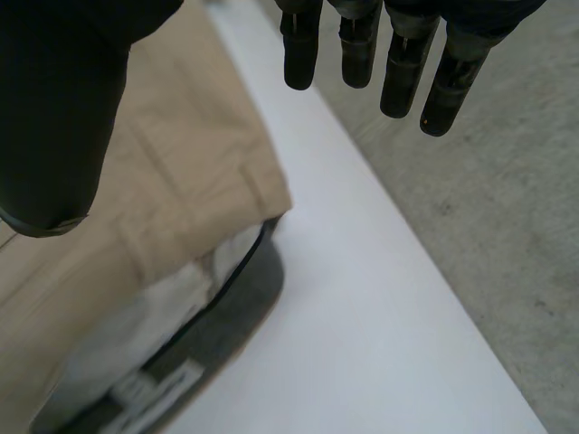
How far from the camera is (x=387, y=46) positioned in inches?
25.60

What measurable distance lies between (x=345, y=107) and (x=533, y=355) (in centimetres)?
54.6

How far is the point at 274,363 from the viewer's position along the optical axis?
0.312 metres

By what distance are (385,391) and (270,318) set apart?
15.6cm

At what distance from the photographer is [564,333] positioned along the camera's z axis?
535 millimetres

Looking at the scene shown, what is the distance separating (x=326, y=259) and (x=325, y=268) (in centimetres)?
1.4

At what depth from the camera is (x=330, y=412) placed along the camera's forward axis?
0.319 m

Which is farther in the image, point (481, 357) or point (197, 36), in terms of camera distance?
point (481, 357)

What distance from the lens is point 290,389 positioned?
308 millimetres

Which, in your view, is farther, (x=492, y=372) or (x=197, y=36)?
(x=492, y=372)

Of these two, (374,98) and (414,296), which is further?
(374,98)

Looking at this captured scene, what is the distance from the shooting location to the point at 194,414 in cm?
25.0

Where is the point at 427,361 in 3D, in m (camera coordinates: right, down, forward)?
(0.182, 0.190, 0.458)

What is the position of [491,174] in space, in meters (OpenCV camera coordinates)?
(0.330, -0.063, 0.569)

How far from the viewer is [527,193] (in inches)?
21.30

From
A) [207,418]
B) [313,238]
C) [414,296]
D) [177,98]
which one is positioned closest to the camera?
[207,418]

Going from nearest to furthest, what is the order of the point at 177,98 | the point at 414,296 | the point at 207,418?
the point at 207,418 → the point at 177,98 → the point at 414,296

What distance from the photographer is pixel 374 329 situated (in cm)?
42.6

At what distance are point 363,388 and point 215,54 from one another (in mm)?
355

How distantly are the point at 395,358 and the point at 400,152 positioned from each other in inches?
15.07

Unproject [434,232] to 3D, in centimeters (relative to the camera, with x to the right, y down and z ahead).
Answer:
(26.7, 3.4, 64.0)

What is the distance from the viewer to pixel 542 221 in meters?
0.534

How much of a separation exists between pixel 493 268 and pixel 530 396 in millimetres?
214
